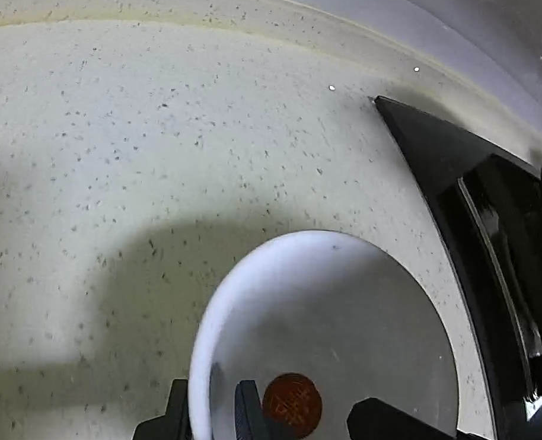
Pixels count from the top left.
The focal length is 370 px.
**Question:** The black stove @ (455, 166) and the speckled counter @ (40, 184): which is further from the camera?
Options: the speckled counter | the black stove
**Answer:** the black stove

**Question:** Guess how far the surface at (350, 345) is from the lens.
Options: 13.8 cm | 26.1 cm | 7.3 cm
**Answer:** 13.8 cm

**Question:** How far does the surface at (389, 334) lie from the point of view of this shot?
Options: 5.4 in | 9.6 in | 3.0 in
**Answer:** 5.4 in

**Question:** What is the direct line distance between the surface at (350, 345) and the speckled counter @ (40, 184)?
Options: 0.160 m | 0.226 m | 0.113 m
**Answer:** 0.160 m

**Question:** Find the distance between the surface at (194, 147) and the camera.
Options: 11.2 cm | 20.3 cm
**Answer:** 20.3 cm

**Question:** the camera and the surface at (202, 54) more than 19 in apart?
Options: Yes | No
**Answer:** No

